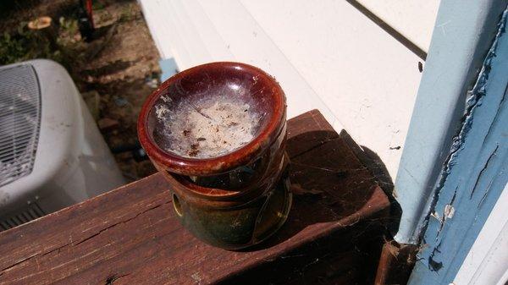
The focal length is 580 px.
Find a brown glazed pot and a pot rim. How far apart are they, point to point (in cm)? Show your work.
Brown glazed pot: at (233, 176), depth ≈ 42.1 cm
Pot rim: at (230, 156), depth ≈ 40.2 cm
Gap in the image plane ≈ 1.5 cm
Depth gap = 42.1 - 40.2 = 1.9 cm
Distance = √(gap in the image plane² + depth gap²) = √(1.5² + 1.9²) = 2.4 cm
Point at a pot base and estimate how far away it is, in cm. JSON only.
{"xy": [238, 219], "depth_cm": 44.9}
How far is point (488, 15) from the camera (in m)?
0.345
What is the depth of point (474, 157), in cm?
41.0
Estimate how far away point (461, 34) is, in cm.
36.0
